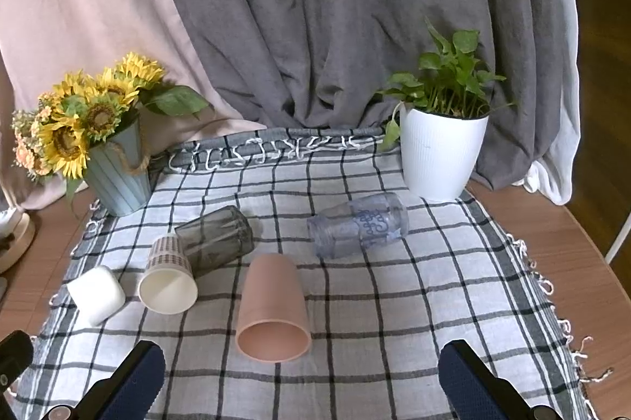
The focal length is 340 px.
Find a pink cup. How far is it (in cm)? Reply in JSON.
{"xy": [273, 308], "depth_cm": 31.8}
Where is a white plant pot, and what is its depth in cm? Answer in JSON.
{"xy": [443, 155], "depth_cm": 45.3}
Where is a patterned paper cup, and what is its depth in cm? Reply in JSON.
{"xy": [167, 275], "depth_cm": 37.7}
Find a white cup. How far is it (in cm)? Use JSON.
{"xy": [95, 294], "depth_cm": 37.1}
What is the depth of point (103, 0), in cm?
40.7
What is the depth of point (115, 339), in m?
0.381
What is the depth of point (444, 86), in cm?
42.8
